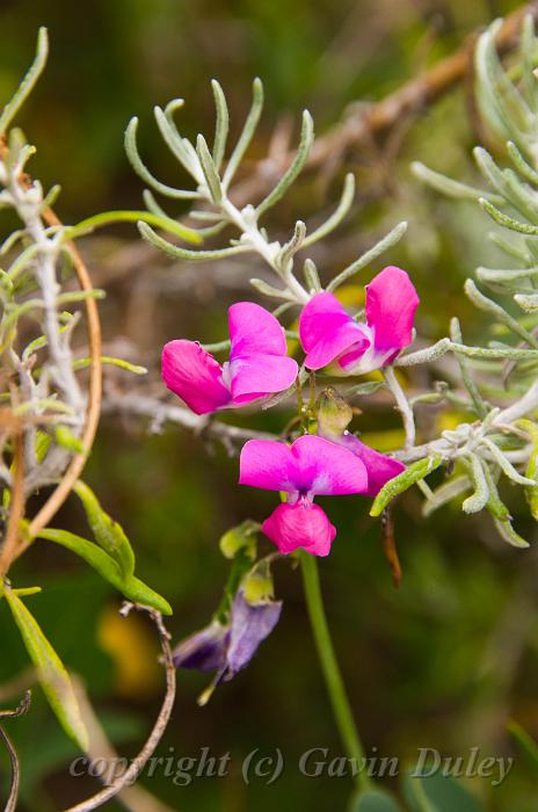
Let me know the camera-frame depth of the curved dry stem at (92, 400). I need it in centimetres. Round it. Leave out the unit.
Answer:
17
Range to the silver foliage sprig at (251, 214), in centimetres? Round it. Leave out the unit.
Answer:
19
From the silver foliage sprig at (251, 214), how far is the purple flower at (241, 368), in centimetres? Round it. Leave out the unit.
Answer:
3
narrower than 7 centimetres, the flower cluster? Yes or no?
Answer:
yes
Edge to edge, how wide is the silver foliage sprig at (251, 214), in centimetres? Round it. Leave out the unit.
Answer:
3
